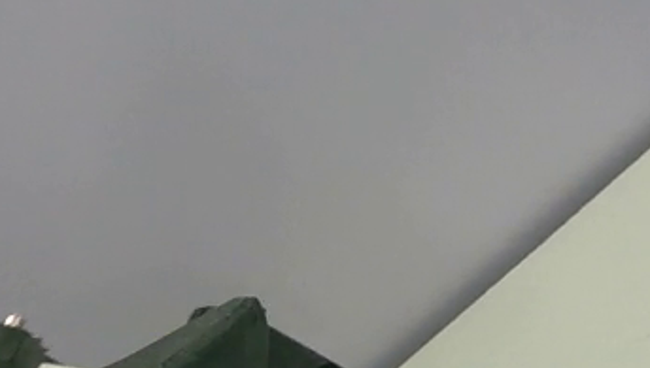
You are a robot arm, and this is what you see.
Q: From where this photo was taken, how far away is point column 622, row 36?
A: 90.9 cm
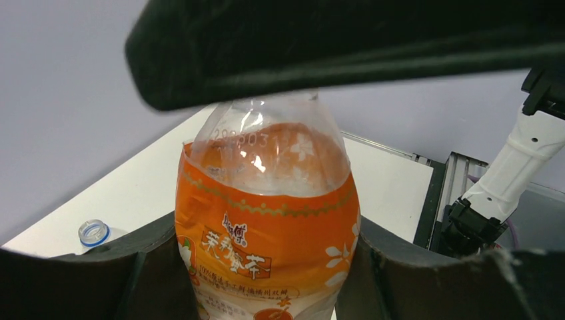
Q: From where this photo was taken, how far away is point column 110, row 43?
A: 60.7 cm
